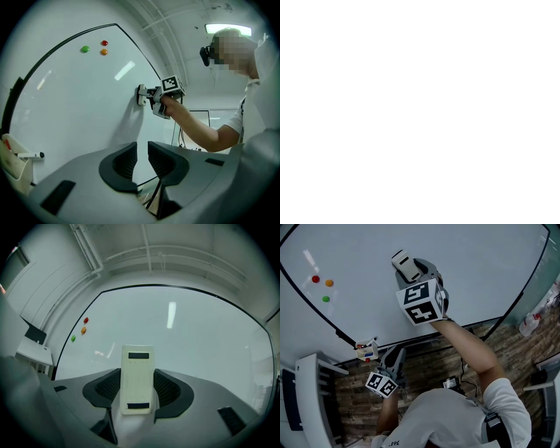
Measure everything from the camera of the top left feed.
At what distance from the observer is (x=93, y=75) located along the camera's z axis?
186 mm

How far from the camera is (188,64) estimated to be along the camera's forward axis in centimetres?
160.6

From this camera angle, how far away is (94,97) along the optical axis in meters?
0.194

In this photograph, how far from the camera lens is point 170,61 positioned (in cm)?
163.4

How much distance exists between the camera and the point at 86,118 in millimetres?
172

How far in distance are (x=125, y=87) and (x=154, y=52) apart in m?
1.822

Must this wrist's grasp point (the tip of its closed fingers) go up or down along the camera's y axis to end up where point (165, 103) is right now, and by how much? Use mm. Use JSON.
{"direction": "up", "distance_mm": 80}

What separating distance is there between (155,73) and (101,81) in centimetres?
46.9

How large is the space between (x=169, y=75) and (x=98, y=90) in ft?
8.853

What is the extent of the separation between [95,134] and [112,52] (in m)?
0.356

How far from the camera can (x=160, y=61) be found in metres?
1.656

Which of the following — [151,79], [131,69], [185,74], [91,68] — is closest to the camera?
[91,68]

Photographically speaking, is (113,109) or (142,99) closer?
(113,109)

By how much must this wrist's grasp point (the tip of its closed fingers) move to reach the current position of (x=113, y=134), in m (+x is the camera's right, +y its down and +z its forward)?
(-0.115, 0.042, 0.127)

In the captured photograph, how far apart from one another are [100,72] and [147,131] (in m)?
0.388

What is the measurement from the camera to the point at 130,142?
0.295 metres

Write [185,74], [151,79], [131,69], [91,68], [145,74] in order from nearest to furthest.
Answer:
1. [91,68]
2. [131,69]
3. [145,74]
4. [151,79]
5. [185,74]

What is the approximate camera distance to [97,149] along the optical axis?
187 millimetres

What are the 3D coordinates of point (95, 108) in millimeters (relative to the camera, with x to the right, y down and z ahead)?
(-151, -6, 197)

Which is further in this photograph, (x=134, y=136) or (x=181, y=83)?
(x=134, y=136)

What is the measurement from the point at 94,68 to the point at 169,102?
0.305m

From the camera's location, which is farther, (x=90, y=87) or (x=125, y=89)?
(x=125, y=89)

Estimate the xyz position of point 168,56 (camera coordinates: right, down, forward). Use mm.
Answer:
(804, -1566, 1513)

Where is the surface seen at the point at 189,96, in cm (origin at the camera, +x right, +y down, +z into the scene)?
(181.9, -52.1, 208.3)

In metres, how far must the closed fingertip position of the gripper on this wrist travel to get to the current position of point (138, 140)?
0.248

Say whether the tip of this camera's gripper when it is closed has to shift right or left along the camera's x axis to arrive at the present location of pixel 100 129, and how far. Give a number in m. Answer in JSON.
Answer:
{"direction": "left", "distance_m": 0.148}

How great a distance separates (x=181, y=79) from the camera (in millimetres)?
2017
